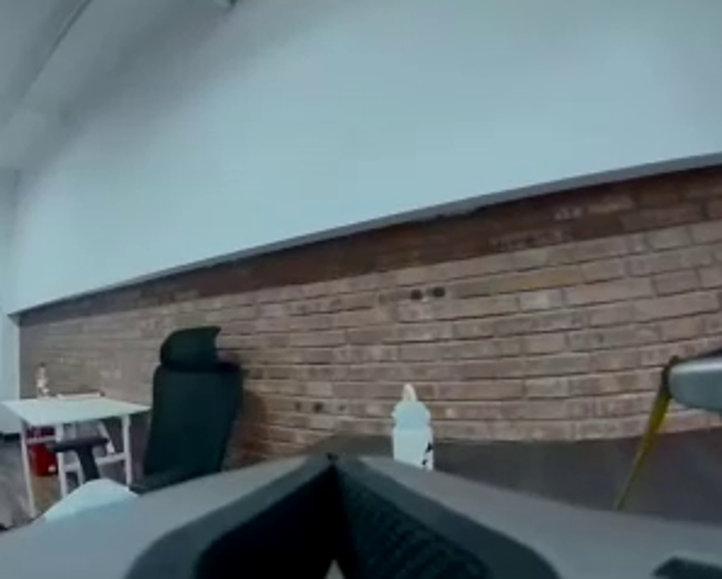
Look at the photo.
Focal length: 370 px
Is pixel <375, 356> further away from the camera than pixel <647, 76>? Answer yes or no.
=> Yes.
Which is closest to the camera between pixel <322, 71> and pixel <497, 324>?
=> pixel <497, 324>
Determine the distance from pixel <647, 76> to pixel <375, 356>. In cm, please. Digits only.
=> 111.4
